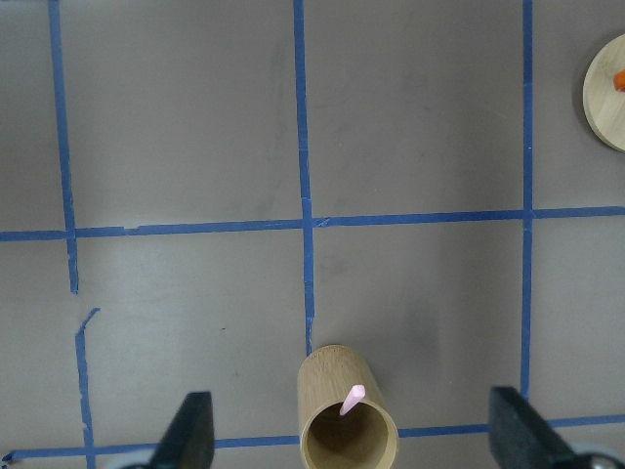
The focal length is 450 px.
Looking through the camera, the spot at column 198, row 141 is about forty-six centimetres away.
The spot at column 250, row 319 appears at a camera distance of forty-nine centimetres.
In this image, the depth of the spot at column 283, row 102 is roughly forty-six centimetres.
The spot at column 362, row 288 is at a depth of forty-nine centimetres.
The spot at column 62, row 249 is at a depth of forty-seven centimetres.
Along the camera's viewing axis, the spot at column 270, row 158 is forty-seven centimetres out.
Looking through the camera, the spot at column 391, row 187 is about forty-eight centimetres away.
